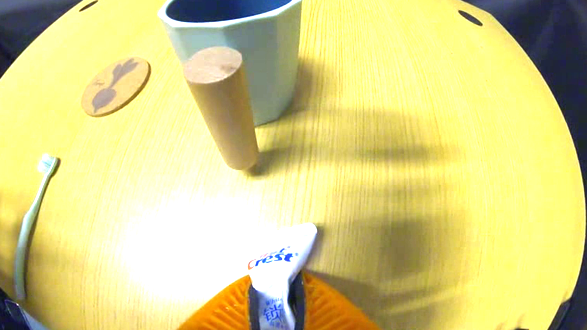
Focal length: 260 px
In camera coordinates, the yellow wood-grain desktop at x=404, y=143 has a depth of 17.1 cm.
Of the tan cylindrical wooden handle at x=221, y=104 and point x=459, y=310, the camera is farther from point x=459, y=310.
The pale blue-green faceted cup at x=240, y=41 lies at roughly 9.6 cm from the camera.
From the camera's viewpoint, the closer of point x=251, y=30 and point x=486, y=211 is point x=251, y=30.
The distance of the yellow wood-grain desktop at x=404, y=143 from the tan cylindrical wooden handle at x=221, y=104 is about 13.8 cm.
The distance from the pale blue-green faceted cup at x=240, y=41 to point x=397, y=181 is 13.4 cm.
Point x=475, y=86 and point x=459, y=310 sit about 24.4 cm from each other.
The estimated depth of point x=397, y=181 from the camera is 15.8 cm.
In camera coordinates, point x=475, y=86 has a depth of 20.7 cm.
